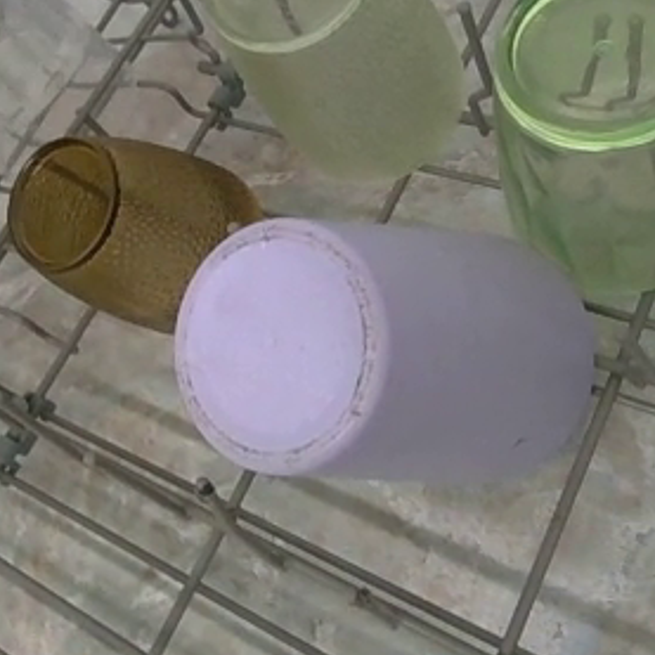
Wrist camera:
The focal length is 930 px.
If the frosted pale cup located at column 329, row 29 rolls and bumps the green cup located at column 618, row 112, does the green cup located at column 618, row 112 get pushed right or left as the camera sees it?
right
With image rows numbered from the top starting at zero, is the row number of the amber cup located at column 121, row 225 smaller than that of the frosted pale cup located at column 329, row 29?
no
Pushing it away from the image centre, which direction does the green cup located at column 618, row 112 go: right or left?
right
